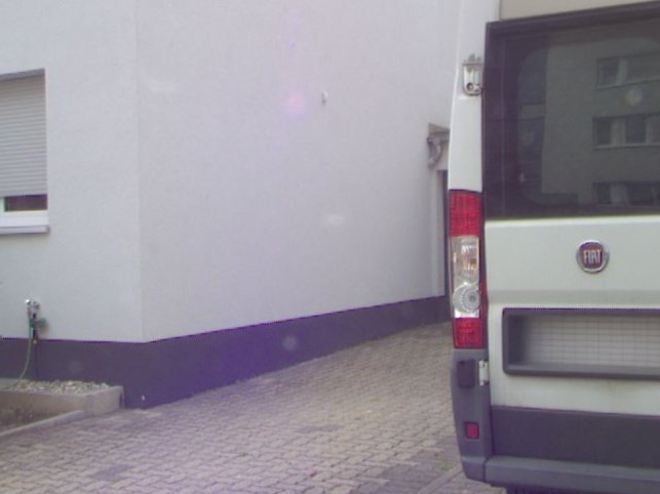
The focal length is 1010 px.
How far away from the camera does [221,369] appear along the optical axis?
29.2 ft

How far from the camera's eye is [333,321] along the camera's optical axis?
10913mm

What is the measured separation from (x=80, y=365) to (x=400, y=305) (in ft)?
17.4

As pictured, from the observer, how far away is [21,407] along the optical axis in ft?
25.2

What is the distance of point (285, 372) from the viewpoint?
32.0 ft

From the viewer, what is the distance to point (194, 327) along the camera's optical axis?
28.1 feet

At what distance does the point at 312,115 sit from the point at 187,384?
3.41 meters

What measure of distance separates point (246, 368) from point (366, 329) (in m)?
2.69

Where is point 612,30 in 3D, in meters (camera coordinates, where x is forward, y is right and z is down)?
(3.81, 1.03, -0.77)

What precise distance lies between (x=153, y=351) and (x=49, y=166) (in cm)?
179

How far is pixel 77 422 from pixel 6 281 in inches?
71.4

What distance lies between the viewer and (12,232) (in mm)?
8508

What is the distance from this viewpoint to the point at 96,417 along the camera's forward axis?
25.2ft

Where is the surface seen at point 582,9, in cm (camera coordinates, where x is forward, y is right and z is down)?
(387, 94, -86)

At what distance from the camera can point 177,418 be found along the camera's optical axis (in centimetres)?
754

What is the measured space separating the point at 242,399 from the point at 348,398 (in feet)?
2.88

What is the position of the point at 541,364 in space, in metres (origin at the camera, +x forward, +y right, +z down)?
(3.90, 0.79, 0.43)

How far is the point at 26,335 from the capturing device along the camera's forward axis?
855 centimetres

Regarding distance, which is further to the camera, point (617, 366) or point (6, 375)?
point (6, 375)
